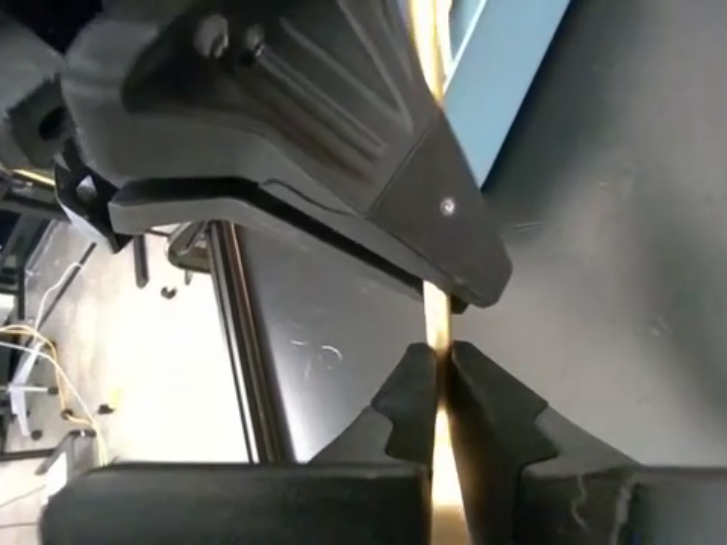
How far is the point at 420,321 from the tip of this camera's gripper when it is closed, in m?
0.210

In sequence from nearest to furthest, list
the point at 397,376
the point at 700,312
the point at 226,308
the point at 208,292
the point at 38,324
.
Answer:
1. the point at 397,376
2. the point at 700,312
3. the point at 226,308
4. the point at 208,292
5. the point at 38,324

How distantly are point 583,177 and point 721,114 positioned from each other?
6.6 cm

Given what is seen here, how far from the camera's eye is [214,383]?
6.865 feet

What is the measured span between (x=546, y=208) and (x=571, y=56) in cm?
8.8

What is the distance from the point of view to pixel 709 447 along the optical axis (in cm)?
19.8

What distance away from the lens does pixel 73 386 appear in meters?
3.308

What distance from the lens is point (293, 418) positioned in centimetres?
39.1

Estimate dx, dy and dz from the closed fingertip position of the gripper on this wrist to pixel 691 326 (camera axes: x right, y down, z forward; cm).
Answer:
(13.0, 0.4, 10.1)

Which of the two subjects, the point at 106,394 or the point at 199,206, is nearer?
the point at 199,206

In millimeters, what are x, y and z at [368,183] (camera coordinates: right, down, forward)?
(1, -16, 89)

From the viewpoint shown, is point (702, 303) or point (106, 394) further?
point (106, 394)

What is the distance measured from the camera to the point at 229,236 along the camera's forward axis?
1.598 ft

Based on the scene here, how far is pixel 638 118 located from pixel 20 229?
479.2 cm

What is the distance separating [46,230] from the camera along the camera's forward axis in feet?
13.859

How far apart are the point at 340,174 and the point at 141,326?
2898 mm

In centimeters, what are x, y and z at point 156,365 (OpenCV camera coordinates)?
(-103.0, 46.6, 250.2)

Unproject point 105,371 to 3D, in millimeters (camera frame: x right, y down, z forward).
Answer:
(-1527, 589, 2978)

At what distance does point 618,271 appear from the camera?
0.770 ft

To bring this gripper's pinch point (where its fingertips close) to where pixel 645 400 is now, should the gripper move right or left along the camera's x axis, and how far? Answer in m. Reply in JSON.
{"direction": "right", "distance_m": 0.114}

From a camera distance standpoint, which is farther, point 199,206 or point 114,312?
point 114,312

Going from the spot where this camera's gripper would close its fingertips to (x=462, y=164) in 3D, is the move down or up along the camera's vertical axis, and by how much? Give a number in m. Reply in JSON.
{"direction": "up", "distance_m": 0.041}

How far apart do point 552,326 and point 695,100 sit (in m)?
0.128

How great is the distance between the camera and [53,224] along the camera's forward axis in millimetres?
4150

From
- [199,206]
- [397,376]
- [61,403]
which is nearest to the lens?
[397,376]

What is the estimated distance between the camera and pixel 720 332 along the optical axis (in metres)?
0.201
